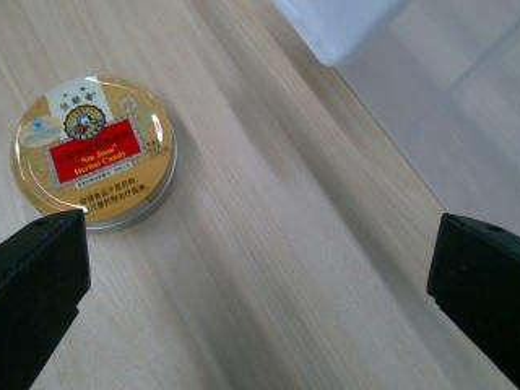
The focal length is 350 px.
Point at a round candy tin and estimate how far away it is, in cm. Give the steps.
Location: (95, 150)
Edge pixels: (18, 125), (171, 174)
Size in the image = √((171 - 18)² + (174 - 125)²) = 161 px
Physical size ≈ 7.2 cm
Depth = focal length × physical size / size in the image = 350 × 7.2 / 161 = 15.7 cm
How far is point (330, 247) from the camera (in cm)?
16.2
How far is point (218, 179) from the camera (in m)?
0.172
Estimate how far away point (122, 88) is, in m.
0.162
